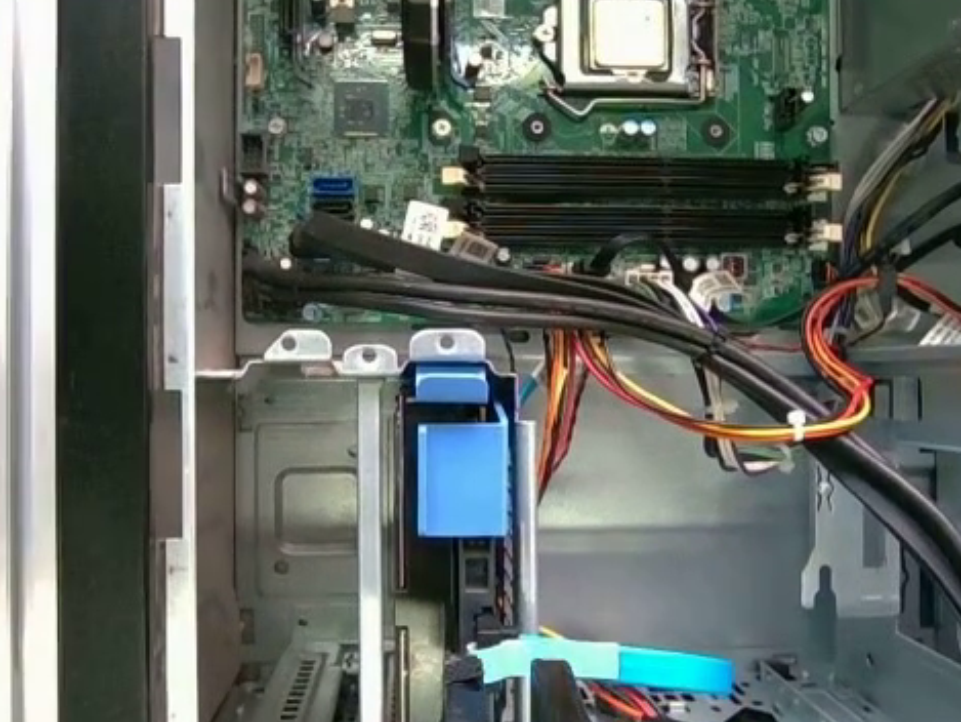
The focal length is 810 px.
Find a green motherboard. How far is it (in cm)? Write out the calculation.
Position in the image: (330, 111)
Edges: (238, 63), (830, 63)
Apparent size = 830 - 238 = 592 px
Actual size: about 24.7 cm
Depth = focal length * actual size / apparent size = 810 * 24.7 / 592 = 33.8 cm
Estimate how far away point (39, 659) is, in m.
0.335
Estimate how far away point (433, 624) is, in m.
0.192
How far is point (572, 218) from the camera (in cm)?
32.6
